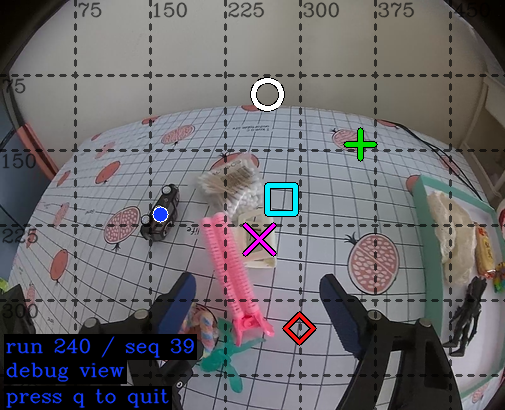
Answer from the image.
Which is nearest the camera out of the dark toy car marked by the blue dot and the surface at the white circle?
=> The dark toy car marked by the blue dot
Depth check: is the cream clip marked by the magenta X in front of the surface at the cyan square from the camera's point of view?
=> Yes
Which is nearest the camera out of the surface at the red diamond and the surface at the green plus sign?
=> The surface at the red diamond
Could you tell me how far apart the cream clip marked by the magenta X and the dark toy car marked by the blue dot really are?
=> 11.3 cm
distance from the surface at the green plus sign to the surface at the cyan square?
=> 18.6 cm
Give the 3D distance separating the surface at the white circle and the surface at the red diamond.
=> 49.2 cm
